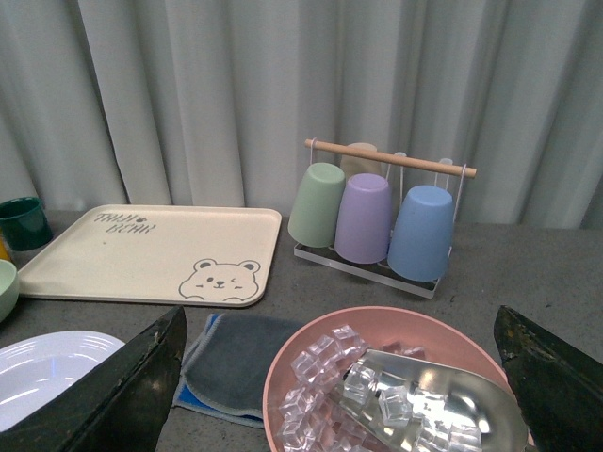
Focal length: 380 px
Prompt: What planar move lines the claw up with the ice bowl at (406, 316), no forward motion in m? Number only. Use signs: + is left and down.
Response: -0.093, +0.186

Prompt: Robot, how far forward along the gripper's pointing direction is the ice bowl at (406, 316) from your fingertips in m? Number only.
Response: 0.198

